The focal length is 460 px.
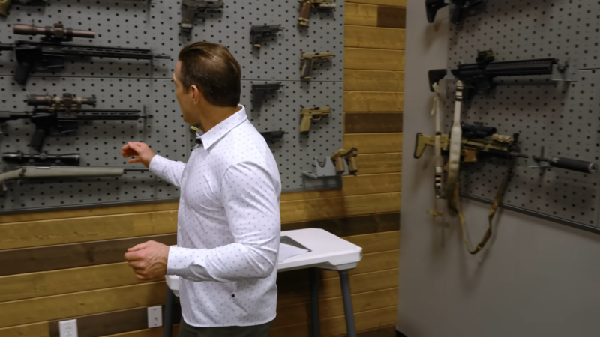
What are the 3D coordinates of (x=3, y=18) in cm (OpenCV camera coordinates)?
(-127, -64, 197)

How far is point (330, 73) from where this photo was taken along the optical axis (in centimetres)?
261

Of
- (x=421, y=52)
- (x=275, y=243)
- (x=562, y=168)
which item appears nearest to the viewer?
(x=275, y=243)

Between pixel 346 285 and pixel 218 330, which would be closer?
pixel 218 330

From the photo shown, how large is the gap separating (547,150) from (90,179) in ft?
6.70

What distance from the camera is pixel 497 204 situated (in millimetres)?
2146

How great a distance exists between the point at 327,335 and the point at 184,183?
1.68 metres

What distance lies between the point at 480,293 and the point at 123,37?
2.14 m

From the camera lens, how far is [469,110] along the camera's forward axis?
2.35 m

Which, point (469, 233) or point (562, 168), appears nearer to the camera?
point (562, 168)

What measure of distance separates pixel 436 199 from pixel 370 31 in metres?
1.04

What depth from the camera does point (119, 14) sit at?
214 centimetres

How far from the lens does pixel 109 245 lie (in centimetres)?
225

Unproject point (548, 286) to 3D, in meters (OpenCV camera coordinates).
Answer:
(1.05, 0.50, 1.96)

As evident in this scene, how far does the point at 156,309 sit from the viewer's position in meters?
2.37

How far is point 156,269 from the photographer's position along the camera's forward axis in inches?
50.7

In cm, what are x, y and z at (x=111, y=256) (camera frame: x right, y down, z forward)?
(-92, 43, 226)

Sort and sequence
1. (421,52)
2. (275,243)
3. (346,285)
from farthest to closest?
(421,52) > (346,285) > (275,243)

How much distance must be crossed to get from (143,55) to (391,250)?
1.84 metres

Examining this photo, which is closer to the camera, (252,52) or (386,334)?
(252,52)

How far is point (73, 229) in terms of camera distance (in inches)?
85.7

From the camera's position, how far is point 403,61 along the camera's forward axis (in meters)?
2.82

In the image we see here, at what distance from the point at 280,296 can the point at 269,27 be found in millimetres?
1486
